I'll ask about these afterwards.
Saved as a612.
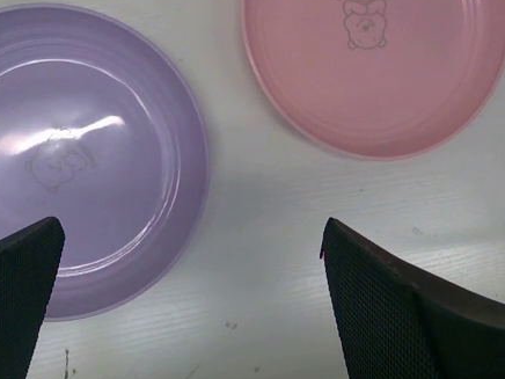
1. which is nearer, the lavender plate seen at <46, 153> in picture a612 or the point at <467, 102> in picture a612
lavender plate seen at <46, 153> in picture a612
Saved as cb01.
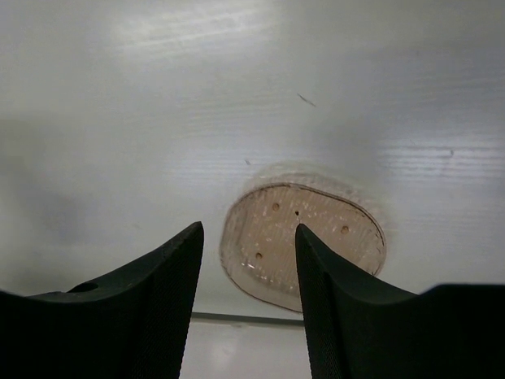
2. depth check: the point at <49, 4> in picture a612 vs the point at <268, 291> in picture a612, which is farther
point at <268, 291> in picture a612
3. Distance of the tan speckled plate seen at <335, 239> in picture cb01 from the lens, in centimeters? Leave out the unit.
29.3
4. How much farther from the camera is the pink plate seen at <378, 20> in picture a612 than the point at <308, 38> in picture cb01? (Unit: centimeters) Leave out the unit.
11.9
